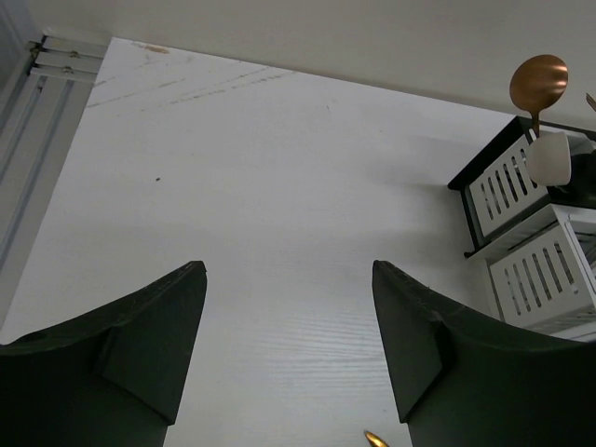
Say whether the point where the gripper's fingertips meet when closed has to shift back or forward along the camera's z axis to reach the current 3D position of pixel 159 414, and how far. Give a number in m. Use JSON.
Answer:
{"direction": "back", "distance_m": 0.048}

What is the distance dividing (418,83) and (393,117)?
0.271 ft

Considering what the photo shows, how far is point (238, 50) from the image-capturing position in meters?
0.498

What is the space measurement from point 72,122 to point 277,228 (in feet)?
0.877

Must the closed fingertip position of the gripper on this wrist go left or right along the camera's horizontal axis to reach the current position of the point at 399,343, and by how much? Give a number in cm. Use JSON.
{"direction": "right", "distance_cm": 3.5}

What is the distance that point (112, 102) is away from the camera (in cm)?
42.5

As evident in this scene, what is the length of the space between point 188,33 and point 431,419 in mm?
523

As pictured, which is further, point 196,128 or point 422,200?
point 422,200

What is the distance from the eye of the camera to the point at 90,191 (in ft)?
1.203

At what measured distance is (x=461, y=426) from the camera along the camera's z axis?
0.071 metres

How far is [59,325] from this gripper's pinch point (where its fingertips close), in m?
0.083

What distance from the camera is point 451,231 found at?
0.451 m

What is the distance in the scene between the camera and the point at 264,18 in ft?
1.504

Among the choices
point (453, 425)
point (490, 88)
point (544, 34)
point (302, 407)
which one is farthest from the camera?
point (490, 88)

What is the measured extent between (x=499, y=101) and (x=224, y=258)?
51.8 centimetres

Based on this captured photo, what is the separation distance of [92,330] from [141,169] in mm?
349

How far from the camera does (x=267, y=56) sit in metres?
0.508

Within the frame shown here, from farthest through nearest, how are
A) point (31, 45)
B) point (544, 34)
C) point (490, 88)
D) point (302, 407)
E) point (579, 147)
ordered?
point (490, 88) → point (544, 34) → point (31, 45) → point (579, 147) → point (302, 407)

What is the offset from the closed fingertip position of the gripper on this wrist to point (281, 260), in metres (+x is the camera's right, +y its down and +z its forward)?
(-0.014, 0.017, 0.230)

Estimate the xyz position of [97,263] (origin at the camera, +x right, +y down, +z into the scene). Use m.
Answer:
(-0.189, 0.032, 0.336)

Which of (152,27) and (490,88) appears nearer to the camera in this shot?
(152,27)

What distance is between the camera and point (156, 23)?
0.461 meters

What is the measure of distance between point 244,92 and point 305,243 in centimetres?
22.8

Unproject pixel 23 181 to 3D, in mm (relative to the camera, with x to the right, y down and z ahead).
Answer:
(-285, -49, 371)

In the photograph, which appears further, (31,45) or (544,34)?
(544,34)

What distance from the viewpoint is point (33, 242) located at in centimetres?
34.4

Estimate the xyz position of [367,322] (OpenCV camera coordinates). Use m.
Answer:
(0.068, 0.095, 0.369)
